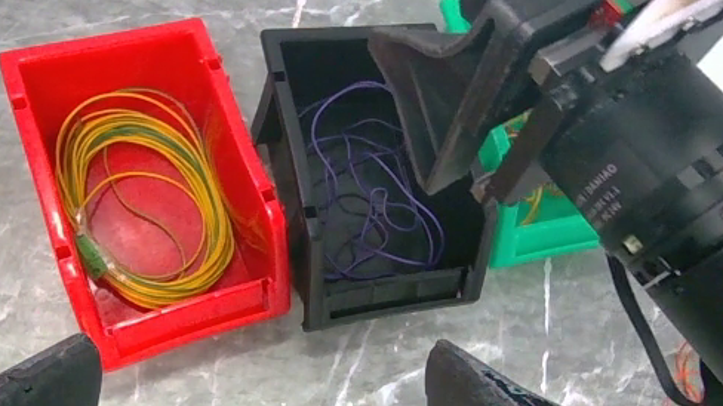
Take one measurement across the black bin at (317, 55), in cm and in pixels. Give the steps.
Actual size ≈ 18.4 cm
Edge pixels: (334, 29), (410, 310)
Size in pixels = √((410 − 334)² + (310 − 29)²) = 291 px
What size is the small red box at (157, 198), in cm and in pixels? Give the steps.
Actual size ≈ 18.3 cm
Edge pixels: (106, 36), (201, 338)
Size in pixels = √((201 − 106)² + (338 − 36)²) = 317 px
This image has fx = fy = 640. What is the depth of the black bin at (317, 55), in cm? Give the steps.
Depth = focal length × actual size ÷ size in pixels = 640 × 18.4 ÷ 291 = 40.5 cm
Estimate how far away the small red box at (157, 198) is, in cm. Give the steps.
Depth = focal length × actual size ÷ size in pixels = 640 × 18.3 ÷ 317 = 36.9 cm
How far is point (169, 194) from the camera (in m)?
0.427
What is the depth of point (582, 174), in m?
0.207
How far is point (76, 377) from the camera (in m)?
0.130
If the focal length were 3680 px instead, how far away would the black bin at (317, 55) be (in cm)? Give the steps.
Depth = focal length × actual size ÷ size in pixels = 3680 × 18.4 ÷ 291 = 232.7 cm
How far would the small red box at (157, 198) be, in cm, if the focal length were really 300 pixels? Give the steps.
Depth = focal length × actual size ÷ size in pixels = 300 × 18.3 ÷ 317 = 17.3 cm
